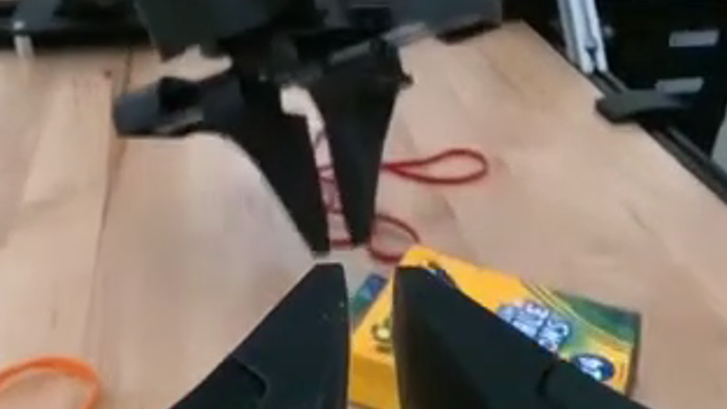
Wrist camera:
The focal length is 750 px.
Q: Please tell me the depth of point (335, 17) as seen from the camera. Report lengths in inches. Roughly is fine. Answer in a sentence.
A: The camera is 12 inches from point (335, 17).
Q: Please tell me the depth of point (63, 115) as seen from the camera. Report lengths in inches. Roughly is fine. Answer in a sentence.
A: The camera is 19 inches from point (63, 115).
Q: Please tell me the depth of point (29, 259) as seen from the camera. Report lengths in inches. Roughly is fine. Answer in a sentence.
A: The camera is 14 inches from point (29, 259).
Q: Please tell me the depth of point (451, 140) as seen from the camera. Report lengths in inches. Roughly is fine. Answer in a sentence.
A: The camera is 19 inches from point (451, 140).
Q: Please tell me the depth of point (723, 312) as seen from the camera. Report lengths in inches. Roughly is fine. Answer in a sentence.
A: The camera is 14 inches from point (723, 312).
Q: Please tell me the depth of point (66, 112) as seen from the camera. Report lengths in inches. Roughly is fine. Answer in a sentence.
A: The camera is 19 inches from point (66, 112).
